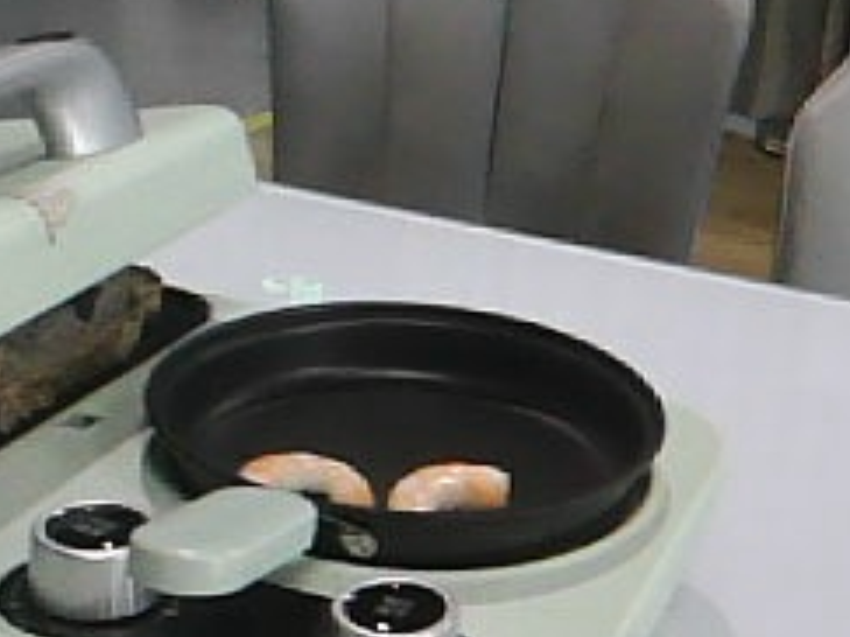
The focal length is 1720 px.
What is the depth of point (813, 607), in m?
0.621
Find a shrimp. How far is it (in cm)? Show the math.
Pixel: (431, 488)
Endpoints: (393, 486), (508, 486)
Size in the image = 508 − 393 = 115 px
Real size ≈ 3.5 cm
Distance = focal length × real size ÷ size in the image = 1720 × 3.5 ÷ 115 = 52.3 cm
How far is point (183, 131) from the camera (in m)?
0.578
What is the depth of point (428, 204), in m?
1.854
